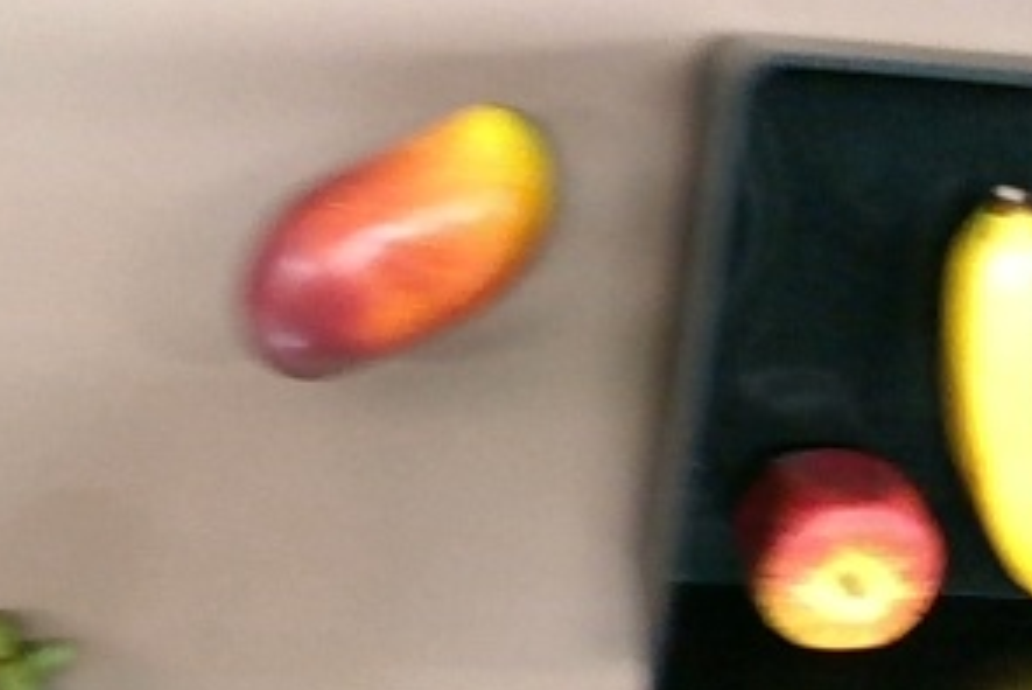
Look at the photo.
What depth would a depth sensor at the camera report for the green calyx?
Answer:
53.1 cm
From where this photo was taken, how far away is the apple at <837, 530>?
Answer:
47.8 cm
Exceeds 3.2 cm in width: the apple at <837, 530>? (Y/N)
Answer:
Y
